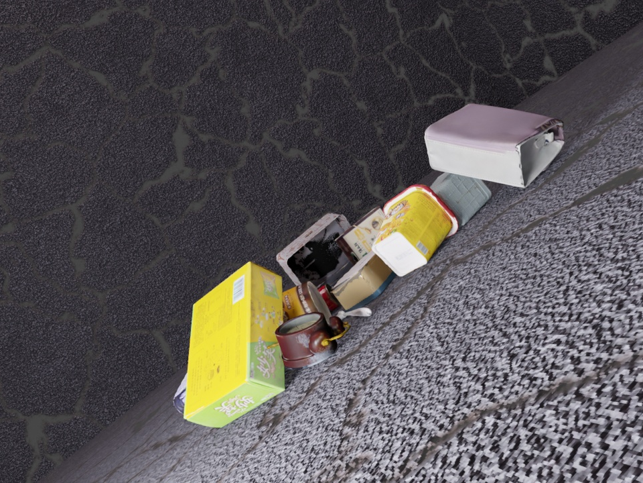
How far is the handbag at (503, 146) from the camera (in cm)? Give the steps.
Opposite edges: (426, 128), (556, 156)
True size ≈ 23.1 cm
Size in the image = √((556 - 426)² + (156 - 128)²) = 133 px
Focal length ≈ 610 px
Distance = focal length · true size / size in the image = 610 · 23.1 / 133 = 105.9 cm
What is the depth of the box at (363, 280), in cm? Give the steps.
Opposite edges: (341, 305), (385, 263)
True size ≈ 11.0 cm
Size in the image = √((385 - 341)² + (305 - 263)²) = 61 px
Distance = focal length · true size / size in the image = 610 · 11.0 / 61 = 110.0 cm
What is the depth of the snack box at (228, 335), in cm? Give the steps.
Opposite edges: (244, 264), (231, 421)
True size ≈ 24.4 cm
Size in the image = √((244 - 231)² + (421 - 264)²) = 158 px
Distance = focal length · true size / size in the image = 610 · 24.4 / 158 = 94.2 cm
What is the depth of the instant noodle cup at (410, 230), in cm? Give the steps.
Opposite edges: (440, 198), (380, 258)
True size ≈ 14.5 cm
Size in the image = √((440 - 380)² + (258 - 198)²) = 85 px
Distance = focal length · true size / size in the image = 610 · 14.5 / 85 = 104.1 cm
